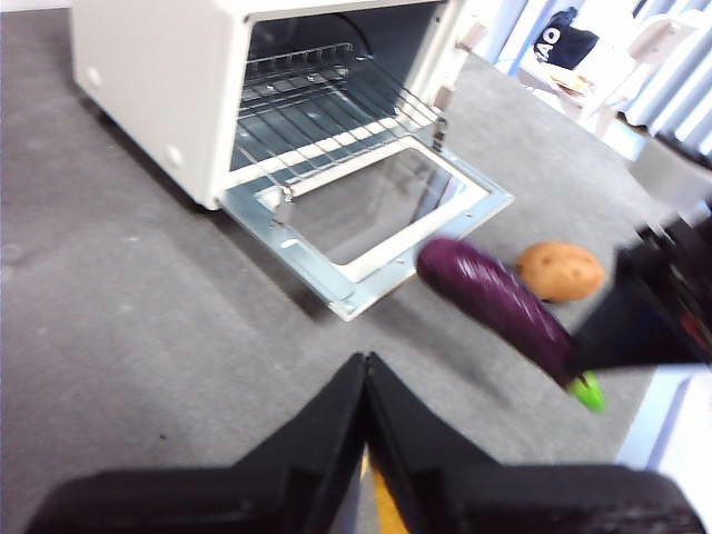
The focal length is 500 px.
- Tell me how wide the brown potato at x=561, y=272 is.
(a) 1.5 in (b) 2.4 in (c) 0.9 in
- (b) 2.4 in
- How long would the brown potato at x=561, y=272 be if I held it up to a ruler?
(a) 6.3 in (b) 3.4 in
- (b) 3.4 in
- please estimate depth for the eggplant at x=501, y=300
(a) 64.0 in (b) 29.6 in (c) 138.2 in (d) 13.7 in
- (d) 13.7 in
